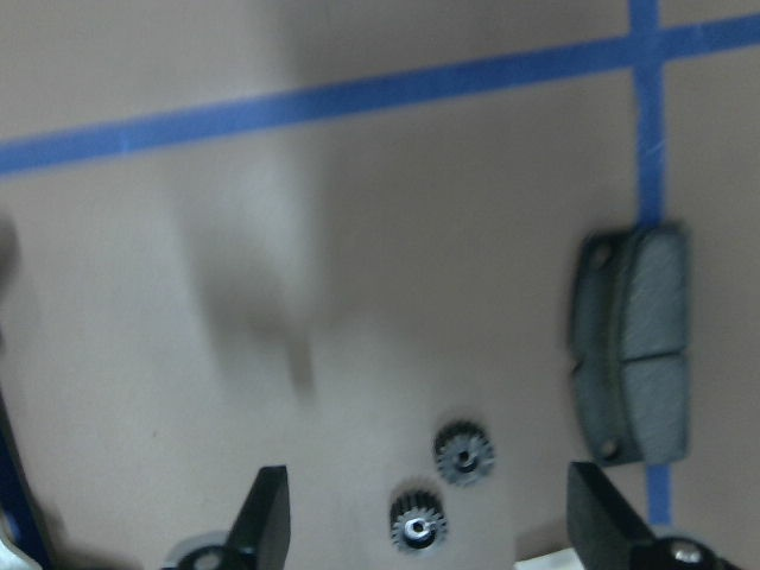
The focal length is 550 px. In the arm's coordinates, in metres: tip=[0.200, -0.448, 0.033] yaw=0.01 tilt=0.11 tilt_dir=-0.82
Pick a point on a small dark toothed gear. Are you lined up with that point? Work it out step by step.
Small dark toothed gear: pixel (463, 448)
Going straight down, the gripper lands at: (407, 417)
Gap right in the image ≈ 0.020 m
Gap up in the image ≈ -0.010 m
Image right, in the arm's axes = (cos(yaw), sin(yaw)) = (cos(0.01), sin(0.01)) = (1.000, 0.010)
Image up, in the arm's axes = (-sin(yaw), cos(yaw)) = (-0.010, 1.000)
Move = gap right × image right + gap up × image up = 0.020 × (1.000, 0.010) + (-0.010) × (-0.010, 1.000) = (0.020, -0.010) m
Goal = tip + move = (0.200, -0.448) + (0.020, -0.010) = (0.220, -0.458) m
Distance to move = √(0.020² + (-0.010)²) = 0.022 m
Lined up (within 0.02 m)? 0.022 ≥ 0.02, so no
